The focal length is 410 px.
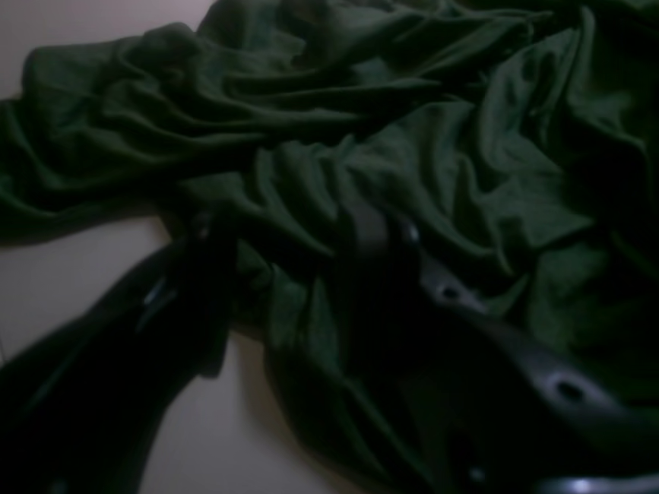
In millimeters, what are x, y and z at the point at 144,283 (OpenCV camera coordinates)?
(-37, 7, 79)

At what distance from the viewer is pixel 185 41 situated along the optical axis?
0.26 metres

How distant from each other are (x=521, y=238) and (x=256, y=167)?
138 millimetres

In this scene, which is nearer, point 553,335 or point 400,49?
point 553,335

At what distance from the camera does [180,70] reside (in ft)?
0.83

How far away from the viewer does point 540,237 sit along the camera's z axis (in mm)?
206

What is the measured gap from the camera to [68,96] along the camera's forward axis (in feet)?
0.78

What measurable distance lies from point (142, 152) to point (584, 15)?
10.98 inches

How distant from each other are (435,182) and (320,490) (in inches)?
6.05

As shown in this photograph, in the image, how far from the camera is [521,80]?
0.825ft

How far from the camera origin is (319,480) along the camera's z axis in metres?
0.17

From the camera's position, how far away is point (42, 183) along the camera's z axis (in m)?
0.21

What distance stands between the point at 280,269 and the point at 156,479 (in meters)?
0.10

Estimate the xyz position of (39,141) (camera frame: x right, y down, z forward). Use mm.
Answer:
(-167, -61, 225)

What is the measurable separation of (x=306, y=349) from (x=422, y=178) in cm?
10.8

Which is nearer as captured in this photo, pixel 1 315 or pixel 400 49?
pixel 1 315

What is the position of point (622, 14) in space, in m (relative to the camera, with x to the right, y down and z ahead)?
(0.173, -0.138, 0.257)

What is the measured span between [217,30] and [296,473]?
281 mm

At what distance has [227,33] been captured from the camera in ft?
0.92

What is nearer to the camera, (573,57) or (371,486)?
(371,486)

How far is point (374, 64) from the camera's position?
10.00 inches
